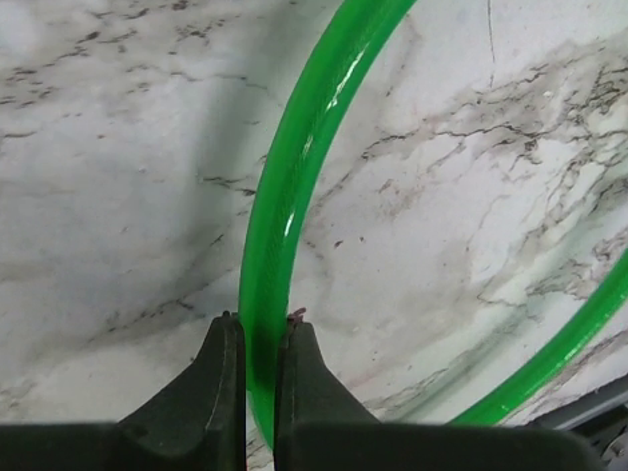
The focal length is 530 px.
Prompt: Based on this photo, what's the distance between point (x=442, y=147) and point (x=341, y=108)? (Unit: centimeters)
Response: 6.3

Prompt: How far is point (x=468, y=110) from me, looking through this camera? (Unit: centimeters)
Response: 16.9

Prompt: From this vantage point, how far off is point (x=442, y=147)? (Unit: centimeters)
Response: 17.1

Prompt: Calculate the distance from point (x=352, y=35) to point (x=233, y=90). (Unit: centimeters)
Response: 3.1

Prompt: I'm checking: point (x=80, y=234) further than 24 centimeters from the camera?
Response: No

Prompt: depth from camera for point (x=341, y=108)
(Unit: centimeters)
Response: 11.9

Prompt: Tell me the distance from the viewpoint to point (x=167, y=10). (Unit: centimeters)
Response: 11.2

